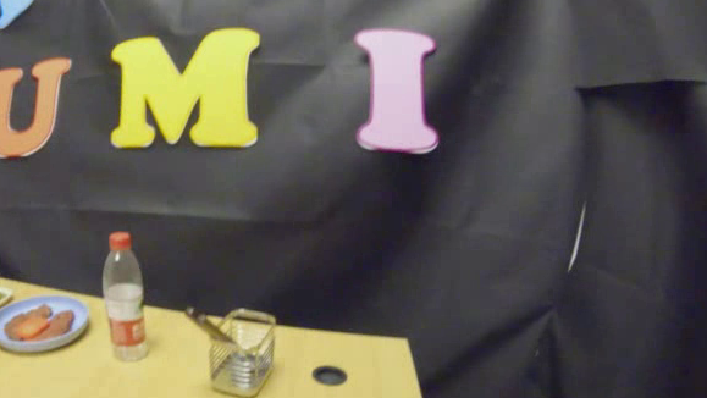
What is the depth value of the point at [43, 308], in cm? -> 55.6
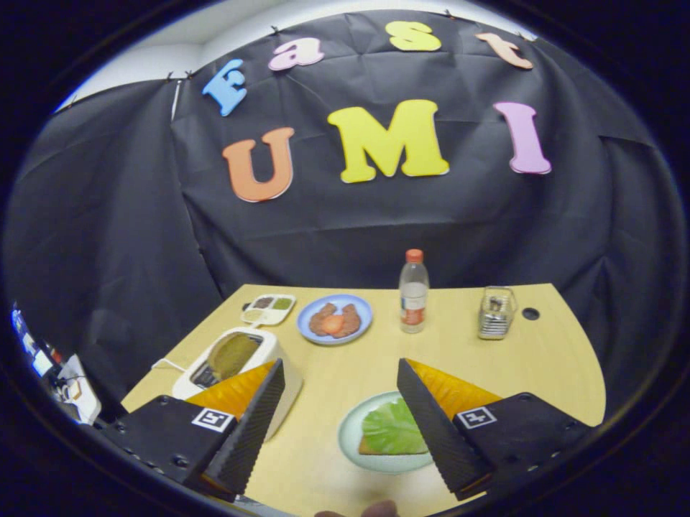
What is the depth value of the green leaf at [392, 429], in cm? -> 26.0
